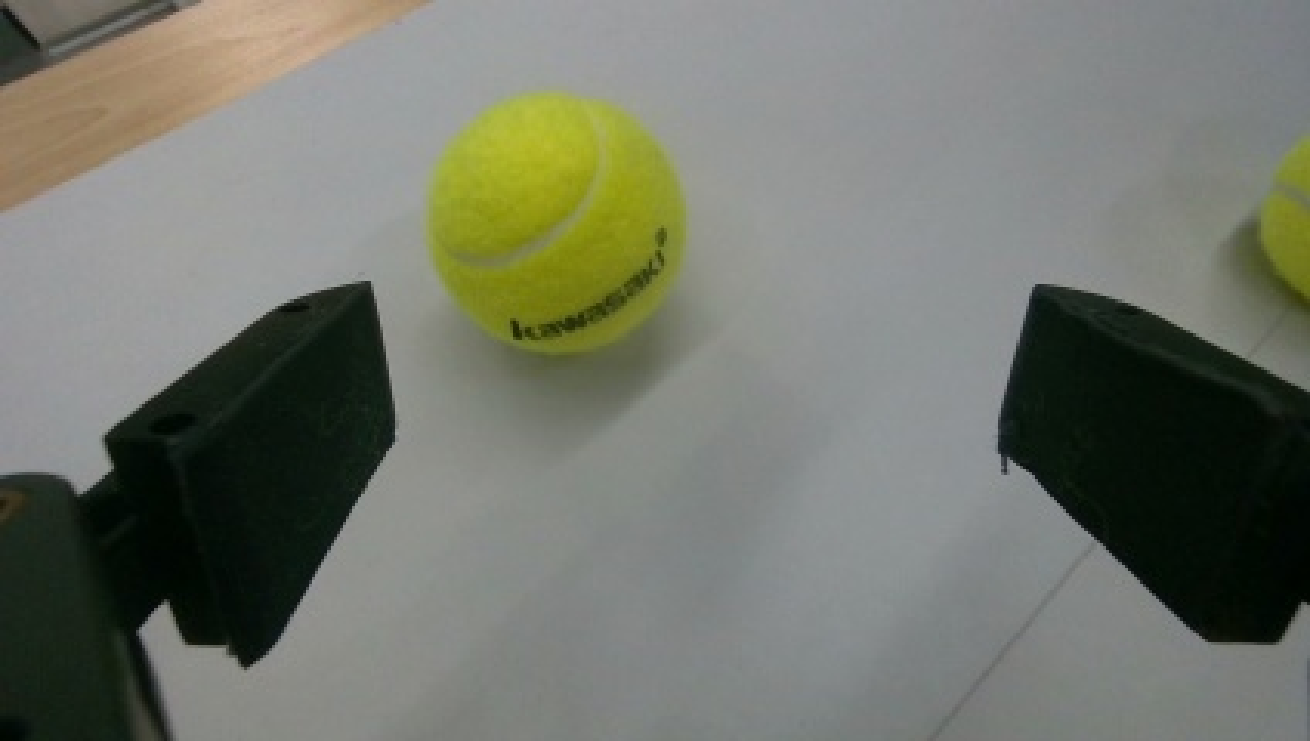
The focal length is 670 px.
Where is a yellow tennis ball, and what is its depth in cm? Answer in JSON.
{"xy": [557, 223], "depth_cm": 14.5}
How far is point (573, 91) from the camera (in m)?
0.247
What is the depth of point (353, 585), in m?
0.165
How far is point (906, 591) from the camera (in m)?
0.166
